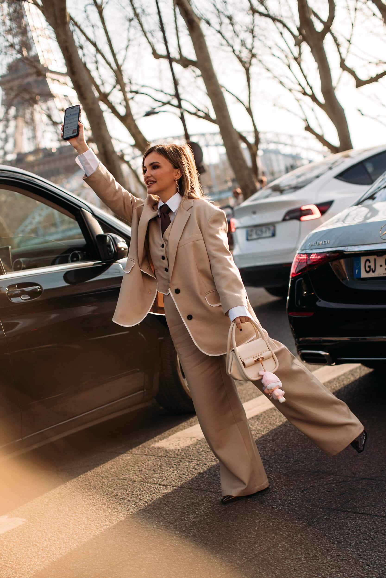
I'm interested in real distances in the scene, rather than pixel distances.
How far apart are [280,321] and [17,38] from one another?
56.0 ft

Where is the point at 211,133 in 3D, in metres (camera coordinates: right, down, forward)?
(2.11, -18.16, 76.38)

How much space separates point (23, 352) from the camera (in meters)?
3.18

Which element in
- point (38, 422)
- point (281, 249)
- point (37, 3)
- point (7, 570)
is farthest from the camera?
point (37, 3)

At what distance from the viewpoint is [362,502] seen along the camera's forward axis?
266cm

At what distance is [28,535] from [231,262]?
1508 millimetres

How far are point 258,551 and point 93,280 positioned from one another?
1.79 metres

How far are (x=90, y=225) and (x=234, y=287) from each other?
143 centimetres

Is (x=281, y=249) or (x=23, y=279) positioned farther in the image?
(x=281, y=249)

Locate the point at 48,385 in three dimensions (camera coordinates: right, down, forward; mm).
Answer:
(-725, 487, 3277)

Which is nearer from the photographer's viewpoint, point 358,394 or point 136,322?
point 136,322

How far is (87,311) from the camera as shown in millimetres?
3531

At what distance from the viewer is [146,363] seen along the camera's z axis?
12.6 ft

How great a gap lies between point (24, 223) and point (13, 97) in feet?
93.7

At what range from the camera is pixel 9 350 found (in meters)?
3.12

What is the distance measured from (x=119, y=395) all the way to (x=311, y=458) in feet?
3.63

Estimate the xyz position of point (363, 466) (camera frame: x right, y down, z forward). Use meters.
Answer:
(0.78, 0.82, 3.01)

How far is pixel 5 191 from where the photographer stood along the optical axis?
370cm

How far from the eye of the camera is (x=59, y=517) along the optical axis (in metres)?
3.06

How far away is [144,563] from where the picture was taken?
2.47 meters

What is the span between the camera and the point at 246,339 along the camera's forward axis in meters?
2.79

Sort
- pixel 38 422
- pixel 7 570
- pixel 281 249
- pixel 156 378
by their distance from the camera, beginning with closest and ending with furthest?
1. pixel 7 570
2. pixel 38 422
3. pixel 156 378
4. pixel 281 249
